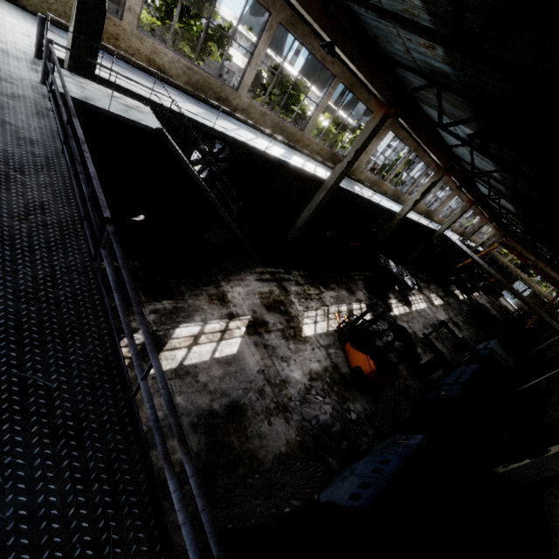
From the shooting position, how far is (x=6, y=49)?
4996 mm

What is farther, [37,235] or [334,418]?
[334,418]

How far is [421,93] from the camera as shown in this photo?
47.5ft

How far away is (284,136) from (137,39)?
6.81m

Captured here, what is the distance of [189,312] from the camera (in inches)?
332

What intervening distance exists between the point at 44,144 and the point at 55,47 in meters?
4.20

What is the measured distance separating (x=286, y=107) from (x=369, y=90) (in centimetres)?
1724

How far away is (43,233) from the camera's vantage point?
2744 millimetres

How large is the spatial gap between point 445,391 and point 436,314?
1250 centimetres

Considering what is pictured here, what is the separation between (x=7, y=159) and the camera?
125 inches

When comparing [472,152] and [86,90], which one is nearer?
[86,90]

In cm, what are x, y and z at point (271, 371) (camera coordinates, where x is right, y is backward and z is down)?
(-25, -855, 282)

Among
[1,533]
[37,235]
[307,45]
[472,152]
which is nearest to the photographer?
[1,533]

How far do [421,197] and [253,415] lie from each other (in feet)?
59.1

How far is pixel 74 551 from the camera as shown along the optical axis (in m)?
1.48

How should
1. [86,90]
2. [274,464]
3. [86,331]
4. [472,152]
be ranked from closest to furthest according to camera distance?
[86,331], [86,90], [274,464], [472,152]

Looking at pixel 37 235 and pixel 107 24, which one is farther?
pixel 107 24

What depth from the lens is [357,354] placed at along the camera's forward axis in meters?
10.6

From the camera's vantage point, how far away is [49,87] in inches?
180

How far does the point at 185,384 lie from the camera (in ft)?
22.3

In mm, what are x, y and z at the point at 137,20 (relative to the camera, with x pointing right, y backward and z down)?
(-4078, -8031, -7441)

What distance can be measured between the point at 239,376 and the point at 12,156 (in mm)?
6471

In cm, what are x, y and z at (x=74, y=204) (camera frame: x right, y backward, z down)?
(-238, -325, -87)
